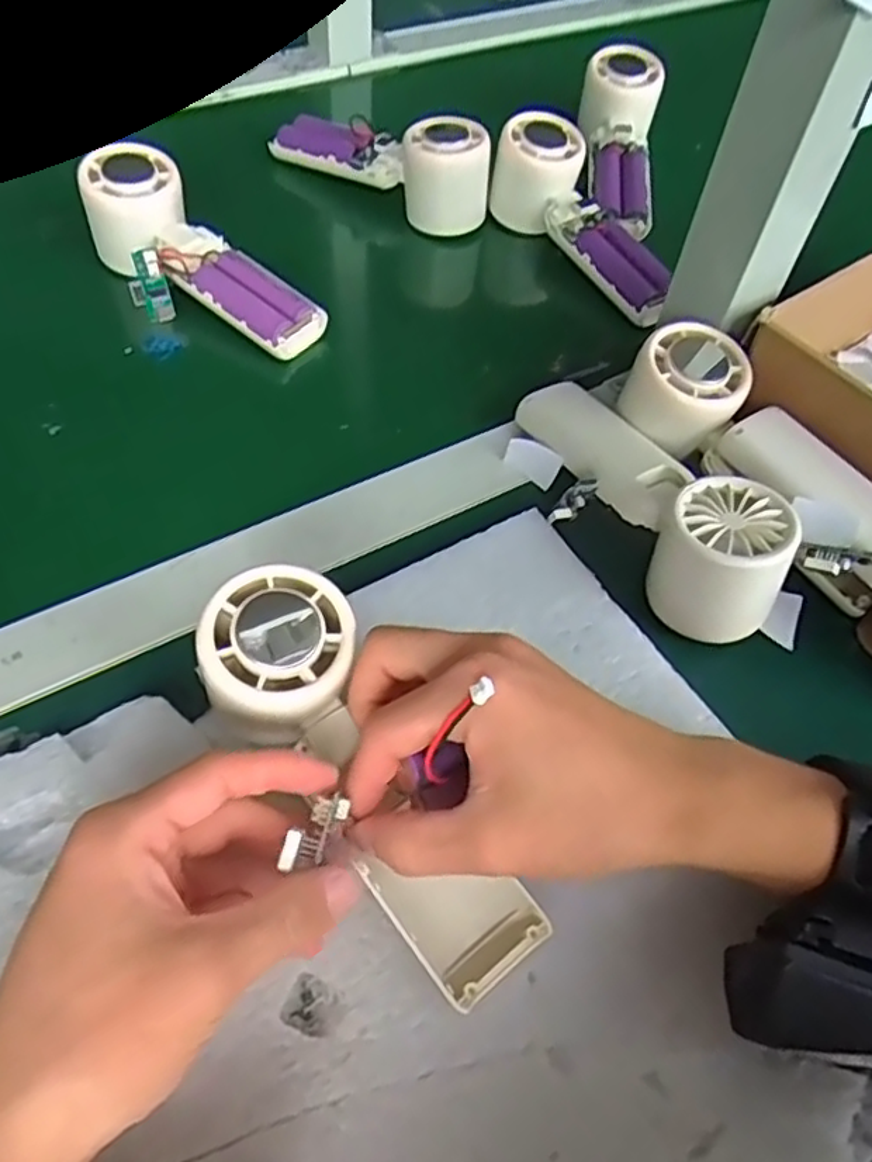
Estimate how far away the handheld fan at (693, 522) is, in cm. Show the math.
Edge pixels: (515, 418), (791, 565)
Real size: about 14.7 cm
Size in the image = sqrt((791 - 515)^2 + (565 - 418)^2) = 313 px
Focal length: about 800 px
Distance = focal length * real size / size in the image = 800 * 14.7 / 313 = 37.6 cm
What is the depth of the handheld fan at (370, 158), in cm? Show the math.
Edge pixels: (269, 151), (490, 154)
Real size: about 15.0 cm
Size in the image = sqrt((490 - 269)^2 + (154 - 151)^2) = 221 px
Distance = focal length * real size / size in the image = 800 * 15.0 / 221 = 54.3 cm
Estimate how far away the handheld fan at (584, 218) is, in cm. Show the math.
Edge pixels: (497, 146), (669, 276)
Real size: about 13.8 cm
Size in the image = sqrt((669 - 497)^2 + (276 - 146)^2) = 216 px
Distance = focal length * real size / size in the image = 800 * 13.8 / 216 = 51.1 cm
